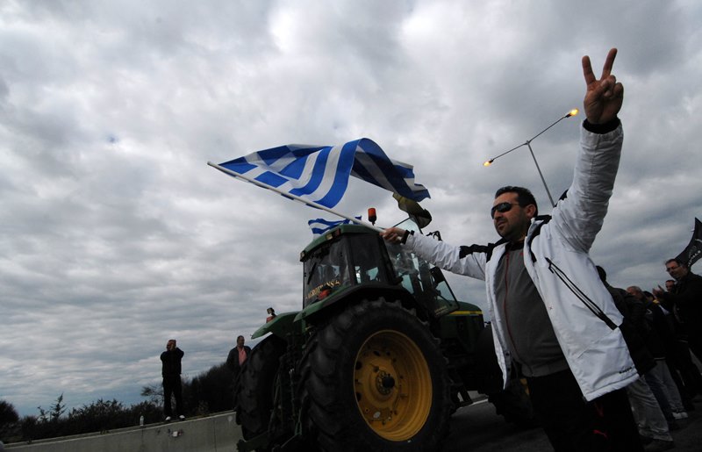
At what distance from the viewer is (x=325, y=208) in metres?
3.50

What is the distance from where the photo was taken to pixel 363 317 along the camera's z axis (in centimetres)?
361

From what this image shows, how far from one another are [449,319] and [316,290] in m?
1.88

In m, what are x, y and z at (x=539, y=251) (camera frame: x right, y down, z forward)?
(0.88, 0.12, 1.84)

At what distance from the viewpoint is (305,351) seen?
3.46 meters

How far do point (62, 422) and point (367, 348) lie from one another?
5.70m

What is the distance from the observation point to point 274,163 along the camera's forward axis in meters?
4.25

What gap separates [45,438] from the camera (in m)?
5.75

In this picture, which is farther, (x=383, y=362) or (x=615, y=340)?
(x=383, y=362)

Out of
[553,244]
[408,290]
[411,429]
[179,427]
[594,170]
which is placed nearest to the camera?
[594,170]

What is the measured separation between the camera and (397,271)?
5000mm

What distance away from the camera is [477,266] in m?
2.50

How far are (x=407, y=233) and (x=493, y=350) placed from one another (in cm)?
315

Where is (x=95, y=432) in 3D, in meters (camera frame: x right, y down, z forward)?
(-3.95, 3.18, 6.04)

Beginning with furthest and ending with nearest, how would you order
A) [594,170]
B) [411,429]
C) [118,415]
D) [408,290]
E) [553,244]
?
[118,415], [408,290], [411,429], [553,244], [594,170]

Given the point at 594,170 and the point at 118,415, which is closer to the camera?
the point at 594,170

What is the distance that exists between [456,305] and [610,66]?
4.02 m

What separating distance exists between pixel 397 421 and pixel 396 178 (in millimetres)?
2527

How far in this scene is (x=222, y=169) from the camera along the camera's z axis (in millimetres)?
3996

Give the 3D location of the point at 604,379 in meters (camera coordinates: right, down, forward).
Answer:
(1.01, 0.61, 1.56)

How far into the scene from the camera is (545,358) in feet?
6.17

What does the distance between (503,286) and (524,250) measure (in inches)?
11.4
